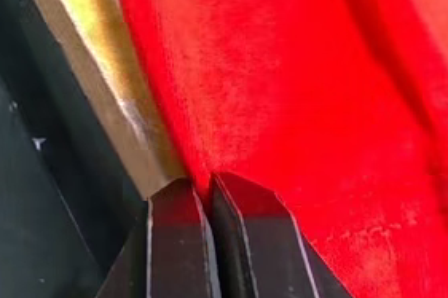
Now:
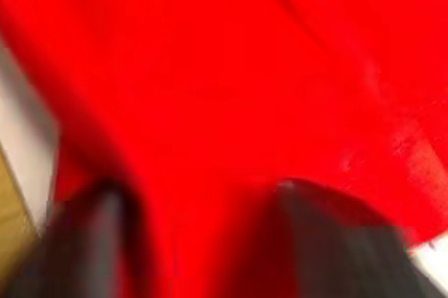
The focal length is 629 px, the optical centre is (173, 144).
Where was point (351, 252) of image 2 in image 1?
on the gripper
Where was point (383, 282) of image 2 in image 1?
on the gripper
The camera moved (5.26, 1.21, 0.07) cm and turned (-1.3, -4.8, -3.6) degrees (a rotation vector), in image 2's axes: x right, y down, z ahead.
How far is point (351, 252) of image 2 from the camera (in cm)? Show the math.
Match in image 1: it moves with the camera, so can't triangulate
Estimated depth ≈ 7.3 cm
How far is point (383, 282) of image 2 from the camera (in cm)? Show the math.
Match in image 1: it moves with the camera, so can't triangulate
Estimated depth ≈ 7.0 cm
